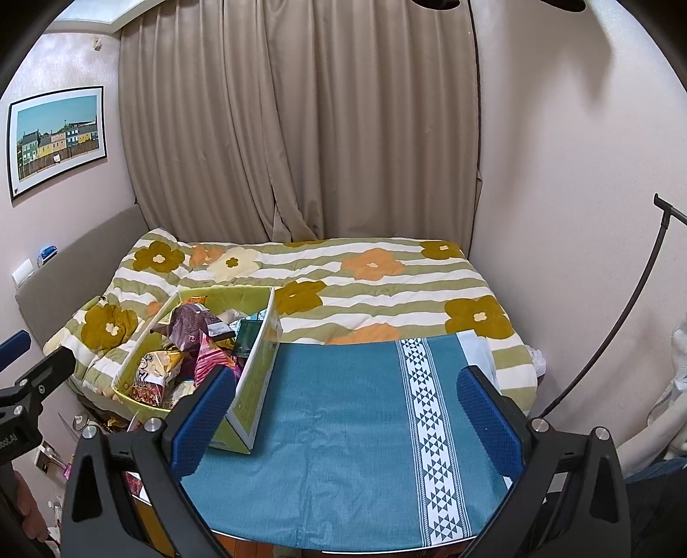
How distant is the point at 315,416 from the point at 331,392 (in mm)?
63

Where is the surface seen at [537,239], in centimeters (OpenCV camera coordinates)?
(82.0, -22.6, 88.2)

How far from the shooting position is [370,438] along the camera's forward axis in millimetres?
409

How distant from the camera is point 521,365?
0.698m

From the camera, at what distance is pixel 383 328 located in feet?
3.047

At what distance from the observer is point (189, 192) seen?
1.346 meters

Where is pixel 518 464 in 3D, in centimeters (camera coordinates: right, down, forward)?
(6.5, 6.4, 6.6)

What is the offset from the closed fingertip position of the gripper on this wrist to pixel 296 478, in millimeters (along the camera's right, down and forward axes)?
(-77, 264, 216)

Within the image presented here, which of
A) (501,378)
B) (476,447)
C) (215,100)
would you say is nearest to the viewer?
(476,447)

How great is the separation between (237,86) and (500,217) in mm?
1528

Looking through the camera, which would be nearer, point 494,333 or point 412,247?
point 494,333

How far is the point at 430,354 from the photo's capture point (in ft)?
1.848

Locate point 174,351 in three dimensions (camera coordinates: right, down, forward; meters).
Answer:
(-0.297, 0.104, 0.388)

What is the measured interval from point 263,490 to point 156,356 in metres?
0.292

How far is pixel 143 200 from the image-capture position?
4.358 ft

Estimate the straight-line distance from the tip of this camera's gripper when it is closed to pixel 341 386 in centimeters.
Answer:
40.7

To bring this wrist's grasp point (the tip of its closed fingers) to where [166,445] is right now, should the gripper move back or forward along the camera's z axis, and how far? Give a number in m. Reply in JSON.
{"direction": "back", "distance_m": 0.060}

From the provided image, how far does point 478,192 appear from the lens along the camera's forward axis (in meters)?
1.365

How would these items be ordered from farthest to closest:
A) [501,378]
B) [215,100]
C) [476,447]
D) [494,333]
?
1. [215,100]
2. [494,333]
3. [501,378]
4. [476,447]

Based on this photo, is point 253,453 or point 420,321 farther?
point 420,321

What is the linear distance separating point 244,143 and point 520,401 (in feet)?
5.405

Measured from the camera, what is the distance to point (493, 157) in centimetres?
111.6

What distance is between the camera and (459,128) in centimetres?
115.8

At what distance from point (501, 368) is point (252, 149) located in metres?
1.493

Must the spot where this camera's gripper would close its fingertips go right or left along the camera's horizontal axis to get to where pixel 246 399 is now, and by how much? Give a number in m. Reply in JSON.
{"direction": "left", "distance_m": 0.153}

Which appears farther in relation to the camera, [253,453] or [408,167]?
[408,167]

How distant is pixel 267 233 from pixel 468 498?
156.3 cm
